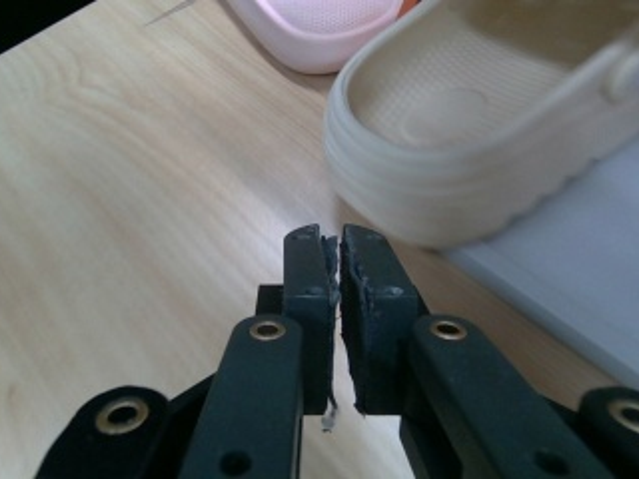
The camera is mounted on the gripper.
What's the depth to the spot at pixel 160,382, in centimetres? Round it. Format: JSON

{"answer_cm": 18}

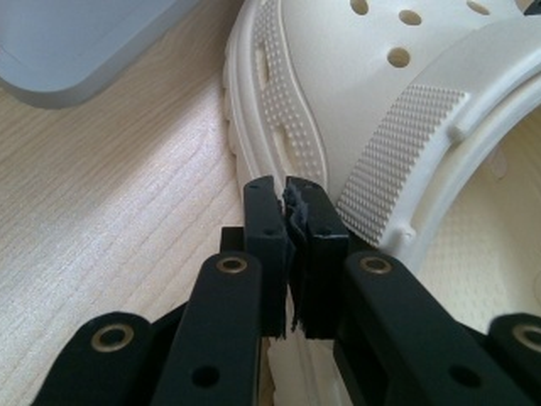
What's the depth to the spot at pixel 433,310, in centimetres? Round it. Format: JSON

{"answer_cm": 6}

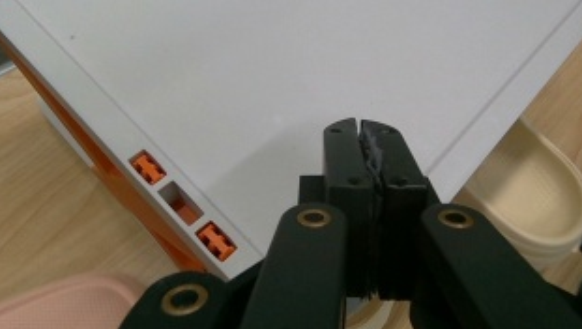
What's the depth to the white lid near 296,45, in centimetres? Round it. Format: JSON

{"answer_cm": 13}

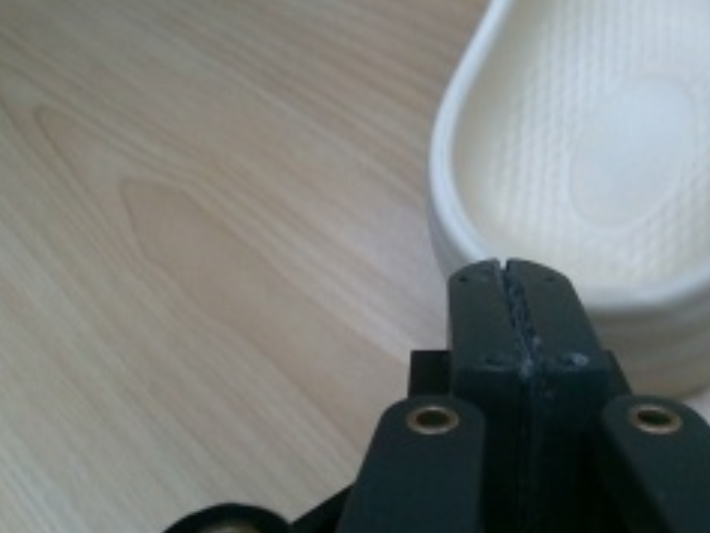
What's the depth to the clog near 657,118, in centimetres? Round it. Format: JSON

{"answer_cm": 17}

